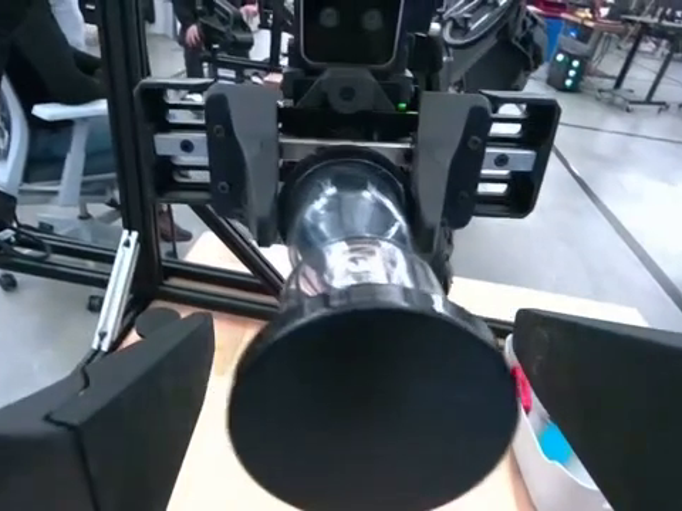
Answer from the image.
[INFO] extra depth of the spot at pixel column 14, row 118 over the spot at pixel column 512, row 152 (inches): 44
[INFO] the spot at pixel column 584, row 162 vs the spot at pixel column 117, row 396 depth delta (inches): 155
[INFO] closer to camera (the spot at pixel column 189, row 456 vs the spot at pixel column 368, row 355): spot at pixel column 368, row 355
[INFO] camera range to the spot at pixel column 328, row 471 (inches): 3
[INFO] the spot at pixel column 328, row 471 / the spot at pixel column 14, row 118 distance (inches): 65
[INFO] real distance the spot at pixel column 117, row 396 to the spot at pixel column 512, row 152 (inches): 8
